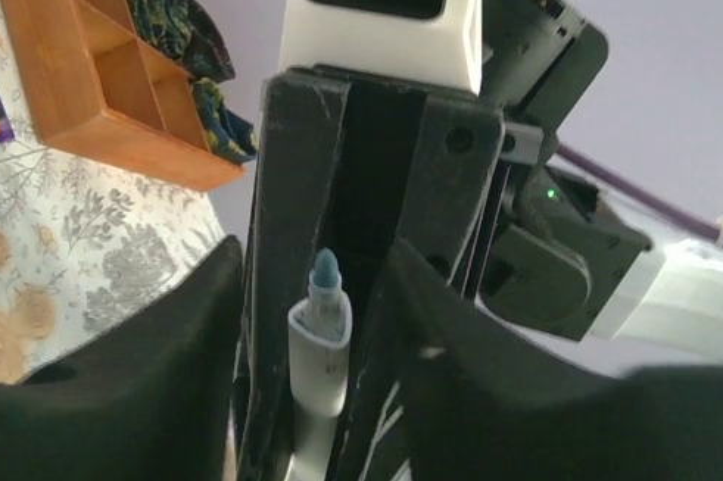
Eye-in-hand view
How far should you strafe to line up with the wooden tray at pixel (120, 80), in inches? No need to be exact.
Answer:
Best guess: 6 inches left.
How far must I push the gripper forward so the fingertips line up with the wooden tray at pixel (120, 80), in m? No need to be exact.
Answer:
0.28 metres from the fingertips.
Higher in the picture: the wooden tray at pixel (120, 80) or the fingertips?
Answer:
In the picture, the wooden tray at pixel (120, 80) appears higher than the fingertips.
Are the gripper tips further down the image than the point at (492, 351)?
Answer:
No.
